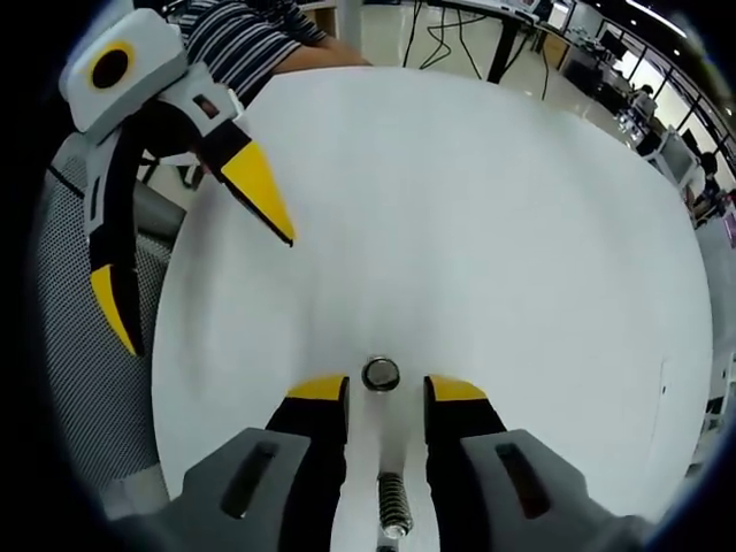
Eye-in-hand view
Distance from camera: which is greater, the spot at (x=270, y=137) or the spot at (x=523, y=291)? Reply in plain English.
Of the spot at (x=270, y=137) and the spot at (x=523, y=291), the one farther from the camera is the spot at (x=270, y=137).
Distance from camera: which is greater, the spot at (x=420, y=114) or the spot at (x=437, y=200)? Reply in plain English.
Of the spot at (x=420, y=114) and the spot at (x=437, y=200), the one farther from the camera is the spot at (x=420, y=114).
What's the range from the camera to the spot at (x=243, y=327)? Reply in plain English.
From where the picture was taken, the spot at (x=243, y=327) is about 15.0 centimetres away.
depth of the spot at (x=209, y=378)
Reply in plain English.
The camera is separated from the spot at (x=209, y=378) by 13.4 centimetres.
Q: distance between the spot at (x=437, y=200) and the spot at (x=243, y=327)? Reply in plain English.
The actual distance between the spot at (x=437, y=200) and the spot at (x=243, y=327) is close to 17.7 centimetres.
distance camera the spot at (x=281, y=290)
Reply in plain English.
From where the picture was taken, the spot at (x=281, y=290) is about 16.0 centimetres away.
